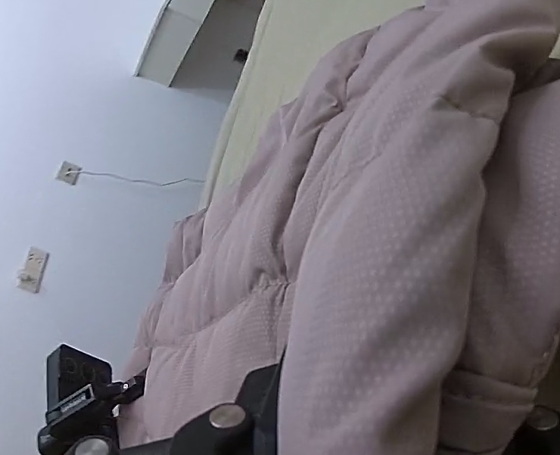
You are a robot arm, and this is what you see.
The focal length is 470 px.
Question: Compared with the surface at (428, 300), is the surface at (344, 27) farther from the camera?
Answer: Yes

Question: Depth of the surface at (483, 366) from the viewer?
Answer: 8.0 cm

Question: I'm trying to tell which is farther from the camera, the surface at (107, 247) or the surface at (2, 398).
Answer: The surface at (107, 247)

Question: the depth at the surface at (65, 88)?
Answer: 195.1 cm

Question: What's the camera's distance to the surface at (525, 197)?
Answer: 8.5 cm

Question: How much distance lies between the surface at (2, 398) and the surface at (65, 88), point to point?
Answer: 134.9 cm

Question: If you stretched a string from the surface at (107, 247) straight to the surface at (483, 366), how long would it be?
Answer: 193.5 cm

